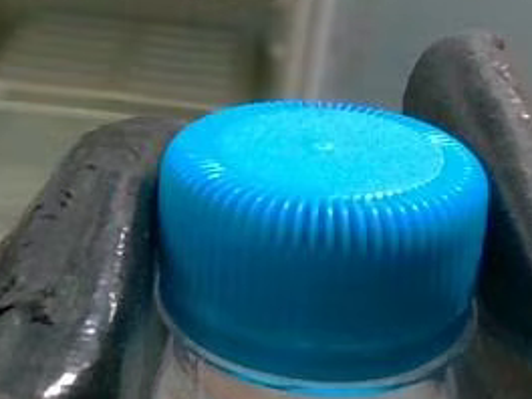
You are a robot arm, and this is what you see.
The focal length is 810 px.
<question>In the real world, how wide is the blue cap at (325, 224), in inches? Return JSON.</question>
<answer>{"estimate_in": 1.1}</answer>
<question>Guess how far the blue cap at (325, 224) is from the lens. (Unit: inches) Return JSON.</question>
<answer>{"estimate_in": 2.6}</answer>
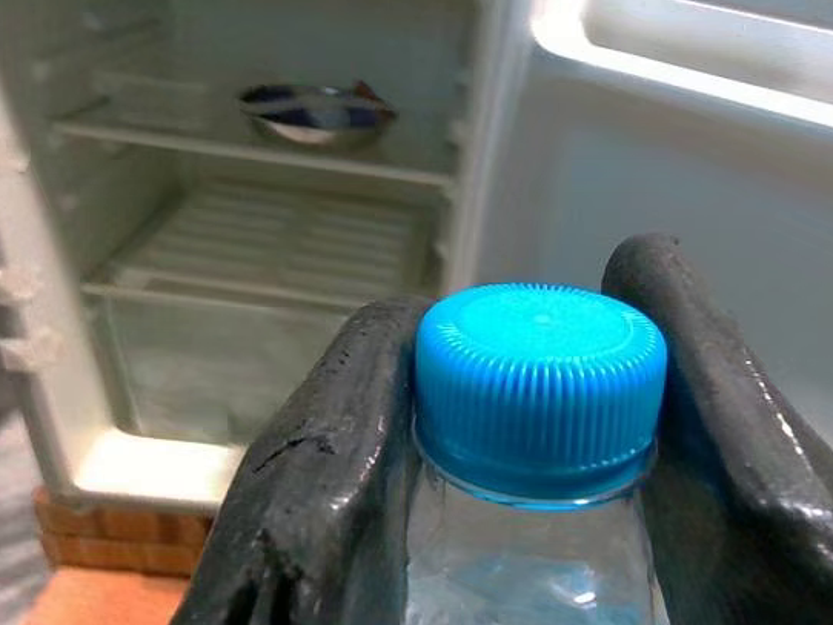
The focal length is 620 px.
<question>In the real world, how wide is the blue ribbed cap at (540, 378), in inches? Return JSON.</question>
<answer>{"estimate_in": 1.1}</answer>
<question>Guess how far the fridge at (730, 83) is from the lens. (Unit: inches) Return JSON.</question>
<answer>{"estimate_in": 10.9}</answer>
